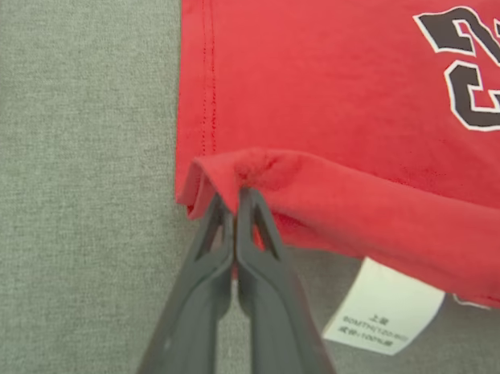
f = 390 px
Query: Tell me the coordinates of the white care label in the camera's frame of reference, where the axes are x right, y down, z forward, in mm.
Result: [46, 43, 111]
